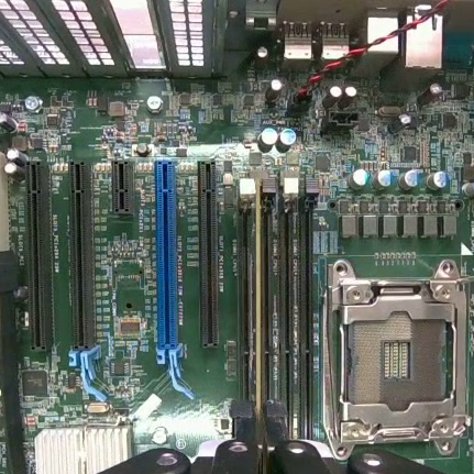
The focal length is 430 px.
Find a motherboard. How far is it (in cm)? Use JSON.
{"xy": [139, 287], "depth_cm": 21.5}
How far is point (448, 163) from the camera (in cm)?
22.2
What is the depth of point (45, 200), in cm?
20.8
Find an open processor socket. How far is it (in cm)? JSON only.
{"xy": [397, 362], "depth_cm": 22.1}
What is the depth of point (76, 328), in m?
0.21
